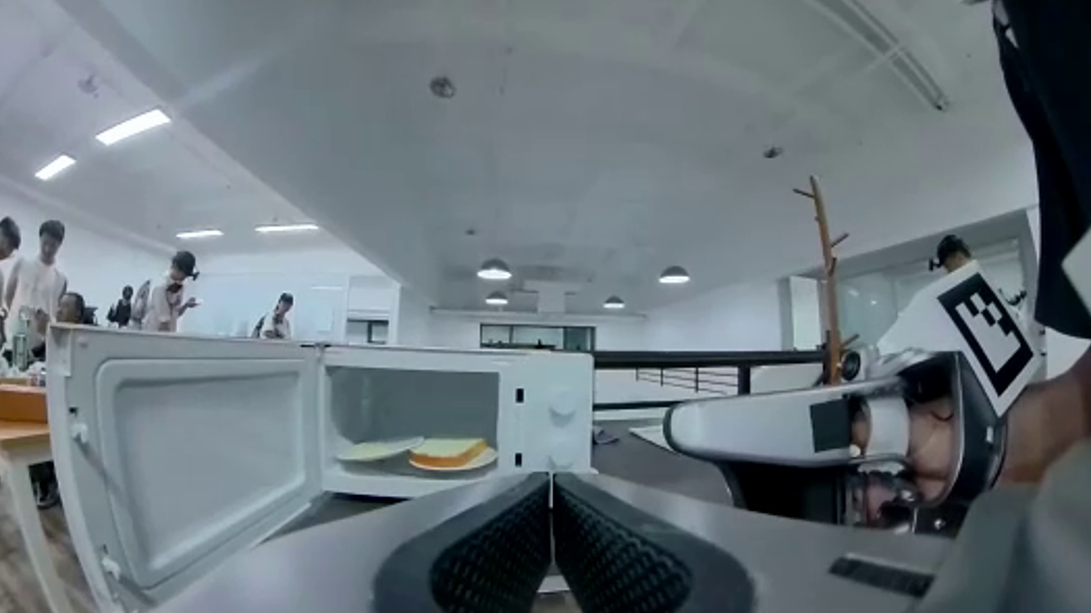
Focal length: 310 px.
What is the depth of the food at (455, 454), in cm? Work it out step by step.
Actual span ≈ 11.6 cm
Edge pixels: (412, 454), (483, 454)
Span in the image = 483 − 412 = 71 px
Depth = focal length × actual span / span in the image = 310 × 11.6 / 71 = 50.6 cm
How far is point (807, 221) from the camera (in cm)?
341.2
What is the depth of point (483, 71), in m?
2.33
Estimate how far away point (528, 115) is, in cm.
285.1
